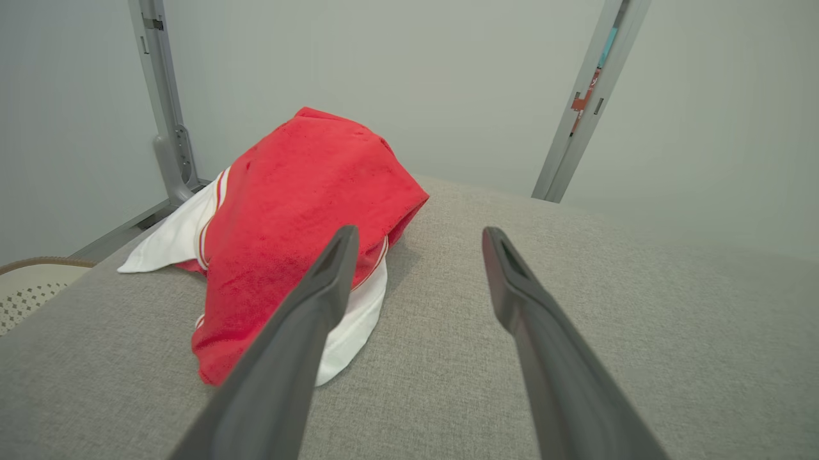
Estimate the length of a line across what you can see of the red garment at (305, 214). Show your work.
Physical span ≈ 16.2 cm
Edge pixels: (206, 293), (390, 149)
Span in the image = √((390 - 206)² + (293 - 149)²) = 234 px
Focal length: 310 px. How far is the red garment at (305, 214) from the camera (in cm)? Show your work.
Distance = focal length · physical span / span in the image = 310 · 16.2 / 234 = 21.5 cm
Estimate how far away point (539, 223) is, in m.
0.392
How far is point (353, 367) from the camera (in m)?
0.203
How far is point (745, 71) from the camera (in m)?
0.565
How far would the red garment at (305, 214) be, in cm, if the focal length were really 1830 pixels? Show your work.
Distance = focal length · physical span / span in the image = 1830 · 16.2 / 234 = 126.7 cm
